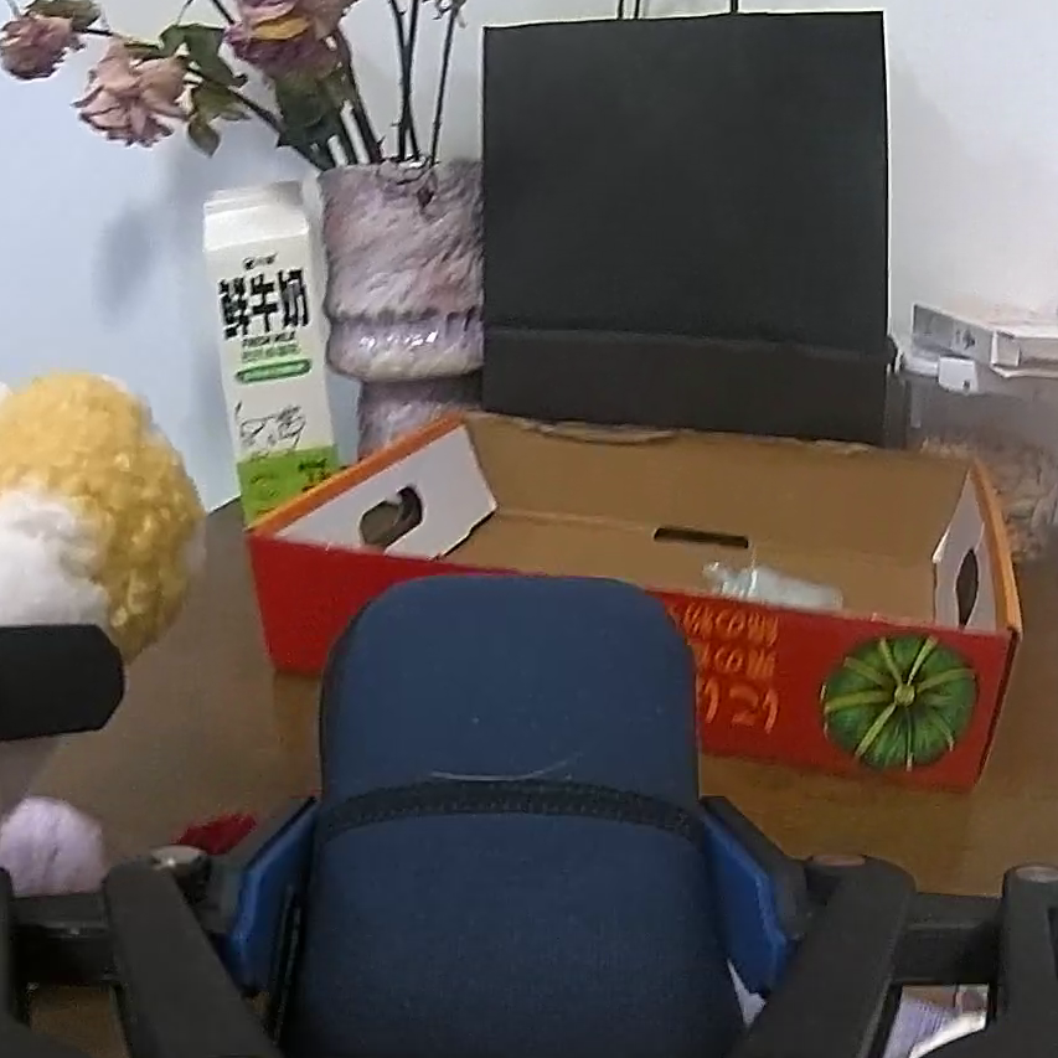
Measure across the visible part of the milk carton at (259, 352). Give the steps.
True size ≈ 7.0 cm
Endpoints: (220, 358), (324, 344)
Size in pixels = √((324 - 220)² + (358 - 344)²) = 105 px
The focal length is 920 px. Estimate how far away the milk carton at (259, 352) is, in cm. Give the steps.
Distance = focal length × true size / size in pixels = 920 × 7.0 / 105 = 61.3 cm
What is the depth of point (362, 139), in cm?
53.9
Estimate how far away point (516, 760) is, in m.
0.13
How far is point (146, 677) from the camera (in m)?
0.44
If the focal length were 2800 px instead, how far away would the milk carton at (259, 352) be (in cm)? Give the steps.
Distance = focal length × true size / size in pixels = 2800 × 7.0 / 105 = 186.7 cm
